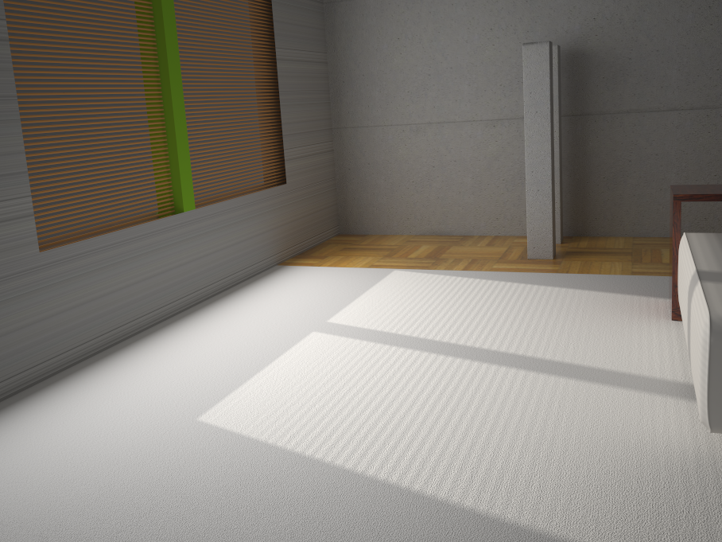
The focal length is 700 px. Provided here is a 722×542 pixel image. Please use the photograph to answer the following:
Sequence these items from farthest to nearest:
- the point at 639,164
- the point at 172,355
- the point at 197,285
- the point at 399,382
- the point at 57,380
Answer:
the point at 639,164
the point at 197,285
the point at 172,355
the point at 57,380
the point at 399,382

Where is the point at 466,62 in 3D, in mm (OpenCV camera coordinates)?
(973, -1922, 6388)

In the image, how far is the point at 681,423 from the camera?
111 inches

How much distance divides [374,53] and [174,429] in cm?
467

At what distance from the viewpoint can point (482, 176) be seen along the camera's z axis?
6596 mm

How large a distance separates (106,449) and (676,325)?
298 cm

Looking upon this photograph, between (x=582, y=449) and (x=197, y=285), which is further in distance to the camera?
(x=197, y=285)

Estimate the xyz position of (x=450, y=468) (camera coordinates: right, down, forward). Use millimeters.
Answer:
(322, 709, 2591)

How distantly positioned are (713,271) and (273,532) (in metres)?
2.08

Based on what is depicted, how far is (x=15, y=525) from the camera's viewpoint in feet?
7.89

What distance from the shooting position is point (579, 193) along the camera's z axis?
6.32m

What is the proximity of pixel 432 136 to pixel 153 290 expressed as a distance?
328 centimetres

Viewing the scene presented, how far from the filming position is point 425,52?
21.3ft

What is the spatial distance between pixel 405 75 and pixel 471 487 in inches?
193

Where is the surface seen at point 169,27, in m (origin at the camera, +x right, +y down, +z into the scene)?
(-1.26, -1.61, 4.54)

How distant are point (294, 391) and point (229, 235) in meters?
2.24

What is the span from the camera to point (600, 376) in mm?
3303

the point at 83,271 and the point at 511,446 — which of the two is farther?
the point at 83,271

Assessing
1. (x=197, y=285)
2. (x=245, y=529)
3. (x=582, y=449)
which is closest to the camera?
(x=245, y=529)

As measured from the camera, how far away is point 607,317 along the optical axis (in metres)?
4.12

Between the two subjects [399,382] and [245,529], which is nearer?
[245,529]

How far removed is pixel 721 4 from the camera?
556 centimetres

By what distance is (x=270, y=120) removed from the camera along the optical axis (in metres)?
6.00
